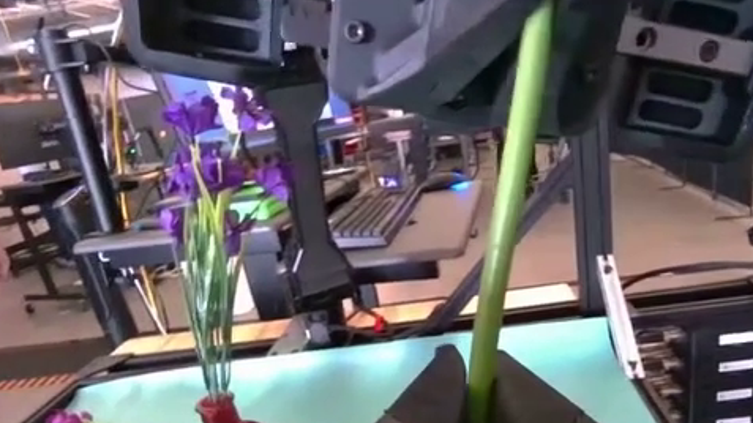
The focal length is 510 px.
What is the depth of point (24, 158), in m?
3.416
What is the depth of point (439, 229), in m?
1.007
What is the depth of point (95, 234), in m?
1.083
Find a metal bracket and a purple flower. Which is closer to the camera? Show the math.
Metal bracket: pixel (616, 308), depth ≈ 59.3 cm
Purple flower: pixel (191, 116), depth ≈ 31.9 cm
Comparison: 31.9 < 59.3
Closer: purple flower
